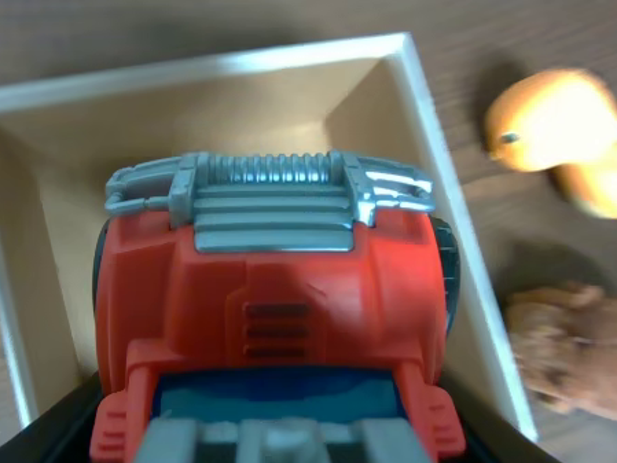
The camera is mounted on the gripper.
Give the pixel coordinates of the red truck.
(267, 323)
